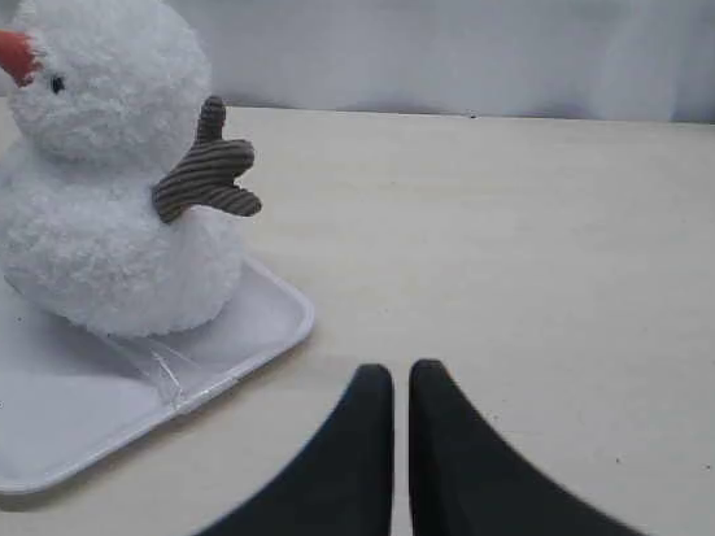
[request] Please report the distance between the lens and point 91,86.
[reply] 31.7 centimetres.
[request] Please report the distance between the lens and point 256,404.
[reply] 36.2 centimetres.
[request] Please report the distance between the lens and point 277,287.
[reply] 44.2 centimetres.
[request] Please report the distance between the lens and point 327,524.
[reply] 6.4 centimetres.
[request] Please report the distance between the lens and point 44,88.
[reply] 31.8 centimetres.
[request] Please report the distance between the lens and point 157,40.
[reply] 33.4 centimetres.
